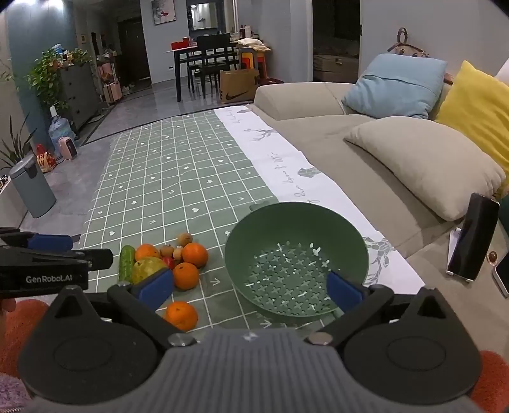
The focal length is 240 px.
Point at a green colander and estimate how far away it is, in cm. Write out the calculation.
Pixel: (282, 251)
Edge pixels: (250, 301), (339, 214)
Size in the image = sqrt((339 - 250)^2 + (301 - 214)^2) = 124 px
Real size: about 19.1 cm
Distance = focal length * real size / size in the image = 240 * 19.1 / 124 = 37.0 cm
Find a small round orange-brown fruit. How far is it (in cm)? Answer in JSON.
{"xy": [181, 314], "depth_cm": 29.0}
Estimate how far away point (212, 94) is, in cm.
293.8
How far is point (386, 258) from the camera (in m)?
0.376
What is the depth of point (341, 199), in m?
0.503
